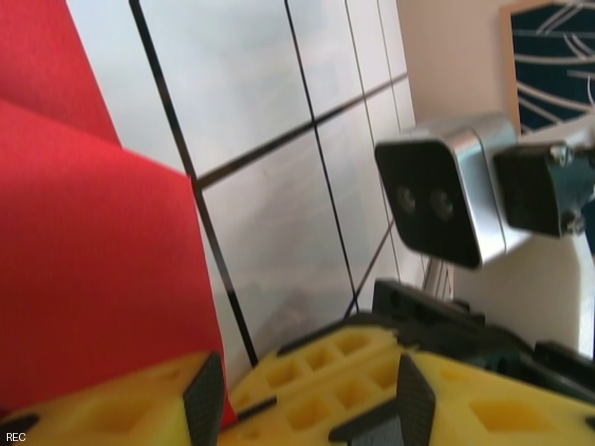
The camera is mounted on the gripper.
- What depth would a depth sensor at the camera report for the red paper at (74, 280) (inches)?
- About 3.0 inches.
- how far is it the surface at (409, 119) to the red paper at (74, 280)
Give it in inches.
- About 16.2 inches.
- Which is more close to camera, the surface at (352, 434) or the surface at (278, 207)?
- The surface at (352, 434).
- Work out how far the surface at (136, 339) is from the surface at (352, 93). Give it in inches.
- About 8.7 inches.
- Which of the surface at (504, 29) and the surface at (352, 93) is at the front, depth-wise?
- The surface at (352, 93).
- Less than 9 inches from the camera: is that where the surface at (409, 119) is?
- Nope.
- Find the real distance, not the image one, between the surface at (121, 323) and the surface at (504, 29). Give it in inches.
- About 20.6 inches.
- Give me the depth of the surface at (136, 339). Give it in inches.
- About 3.4 inches.
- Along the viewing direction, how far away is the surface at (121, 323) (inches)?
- About 3.3 inches.
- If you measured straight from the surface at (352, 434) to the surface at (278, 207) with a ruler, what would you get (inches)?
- About 3.6 inches.
